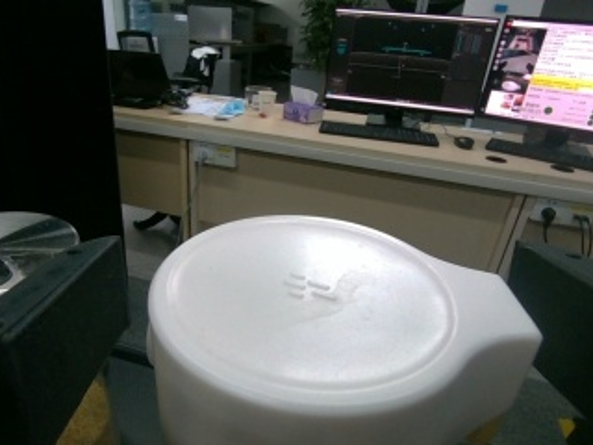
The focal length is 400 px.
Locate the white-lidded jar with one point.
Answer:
(328, 316)

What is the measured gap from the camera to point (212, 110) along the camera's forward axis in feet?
5.586

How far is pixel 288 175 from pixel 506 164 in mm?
748

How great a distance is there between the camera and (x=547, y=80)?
1.511 metres

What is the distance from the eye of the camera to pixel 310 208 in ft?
5.055

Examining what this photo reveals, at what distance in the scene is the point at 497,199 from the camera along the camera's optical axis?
1372 millimetres

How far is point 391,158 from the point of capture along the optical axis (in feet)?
4.560

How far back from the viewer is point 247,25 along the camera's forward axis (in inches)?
137.12

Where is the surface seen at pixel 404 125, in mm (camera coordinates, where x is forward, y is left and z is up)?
(1753, -461, 417)

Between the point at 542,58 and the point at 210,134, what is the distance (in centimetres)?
124.3

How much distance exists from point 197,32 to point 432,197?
265.3cm

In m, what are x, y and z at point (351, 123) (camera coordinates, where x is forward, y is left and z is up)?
(1.705, -0.226, 0.415)

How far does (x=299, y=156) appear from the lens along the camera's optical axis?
1475 millimetres

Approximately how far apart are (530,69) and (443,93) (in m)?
0.305

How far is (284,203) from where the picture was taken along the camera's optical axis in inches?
61.53
